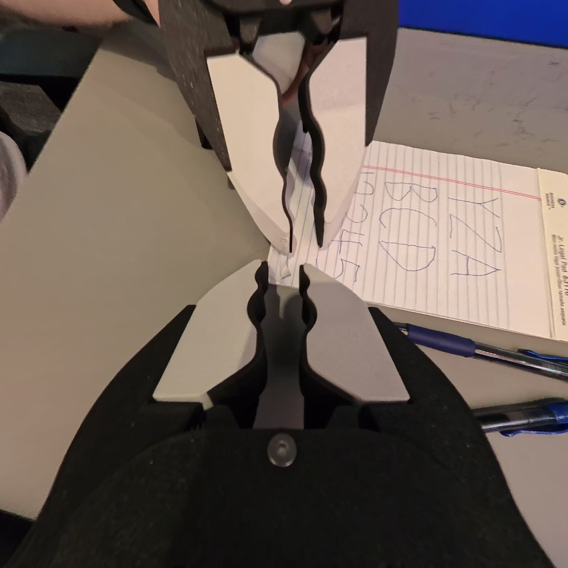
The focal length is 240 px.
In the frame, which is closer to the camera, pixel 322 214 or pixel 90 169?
pixel 322 214

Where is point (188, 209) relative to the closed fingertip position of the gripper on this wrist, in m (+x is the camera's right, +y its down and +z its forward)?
(-0.068, -0.043, 0.029)

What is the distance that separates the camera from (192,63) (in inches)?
3.69

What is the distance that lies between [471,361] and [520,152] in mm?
172

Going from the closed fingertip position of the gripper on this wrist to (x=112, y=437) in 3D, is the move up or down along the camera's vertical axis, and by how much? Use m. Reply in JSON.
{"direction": "down", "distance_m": 0.045}

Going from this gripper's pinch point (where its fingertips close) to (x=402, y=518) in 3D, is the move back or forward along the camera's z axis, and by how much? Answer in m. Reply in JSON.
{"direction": "back", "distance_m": 0.102}

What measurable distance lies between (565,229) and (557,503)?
16.9cm

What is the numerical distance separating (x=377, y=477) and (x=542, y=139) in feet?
0.930

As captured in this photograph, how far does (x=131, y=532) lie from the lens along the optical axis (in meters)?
0.038

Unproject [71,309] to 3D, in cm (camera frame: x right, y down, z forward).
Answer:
(-13.5, 1.6, 15.1)

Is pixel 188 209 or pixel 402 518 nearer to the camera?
pixel 402 518

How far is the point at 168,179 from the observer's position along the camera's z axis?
178 millimetres

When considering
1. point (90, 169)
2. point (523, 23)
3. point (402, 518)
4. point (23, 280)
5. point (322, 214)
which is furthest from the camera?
point (523, 23)

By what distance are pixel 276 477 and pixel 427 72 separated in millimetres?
304

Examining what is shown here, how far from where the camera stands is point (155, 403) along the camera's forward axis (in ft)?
0.198

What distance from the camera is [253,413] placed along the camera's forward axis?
13.6 centimetres

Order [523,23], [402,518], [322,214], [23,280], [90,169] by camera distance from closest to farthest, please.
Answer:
1. [402,518]
2. [322,214]
3. [23,280]
4. [90,169]
5. [523,23]

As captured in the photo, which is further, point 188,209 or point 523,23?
point 523,23

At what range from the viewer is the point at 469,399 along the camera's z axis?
0.458 ft

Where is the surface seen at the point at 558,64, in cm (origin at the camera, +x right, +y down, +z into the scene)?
(24.6, -19.7, 21.3)

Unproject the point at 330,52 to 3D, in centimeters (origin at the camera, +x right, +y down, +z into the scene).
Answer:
(2.0, -9.7, 10.0)

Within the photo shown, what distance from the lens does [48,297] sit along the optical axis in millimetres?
153

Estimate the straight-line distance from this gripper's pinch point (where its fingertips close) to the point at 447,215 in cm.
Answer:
12.6

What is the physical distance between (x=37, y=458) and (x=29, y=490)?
1.5 centimetres

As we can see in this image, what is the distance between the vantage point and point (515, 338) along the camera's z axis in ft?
0.489

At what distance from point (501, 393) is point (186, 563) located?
179mm

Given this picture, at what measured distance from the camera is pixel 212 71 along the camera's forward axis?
9.6cm
